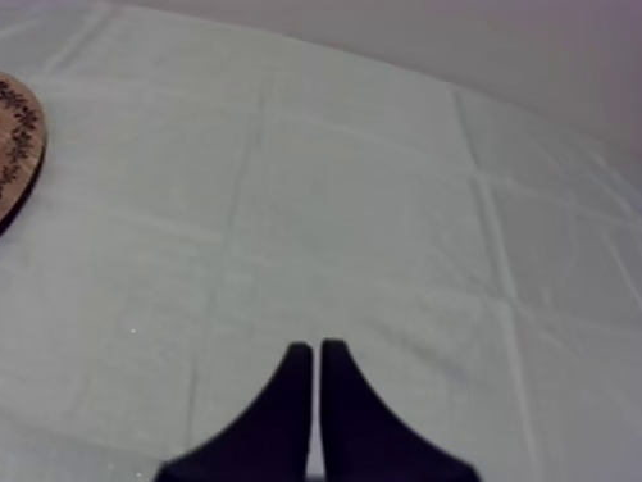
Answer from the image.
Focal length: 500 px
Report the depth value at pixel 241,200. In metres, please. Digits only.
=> 0.38
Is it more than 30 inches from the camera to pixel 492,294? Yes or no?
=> No.
